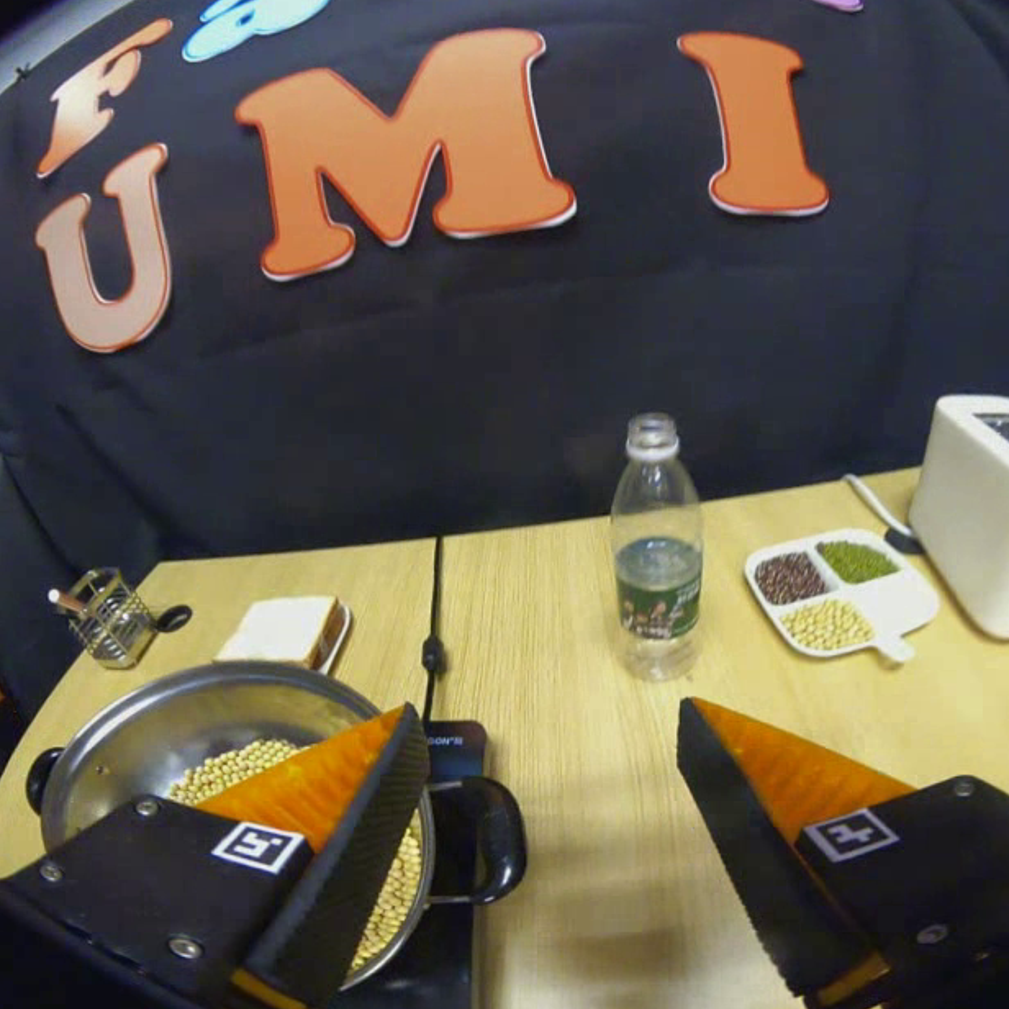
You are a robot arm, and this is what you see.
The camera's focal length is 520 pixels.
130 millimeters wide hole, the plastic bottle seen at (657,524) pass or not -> yes
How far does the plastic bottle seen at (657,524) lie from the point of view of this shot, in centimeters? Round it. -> 30 centimeters
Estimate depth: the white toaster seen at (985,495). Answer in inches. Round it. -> 12 inches
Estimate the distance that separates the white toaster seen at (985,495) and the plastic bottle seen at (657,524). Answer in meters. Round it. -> 0.29 meters
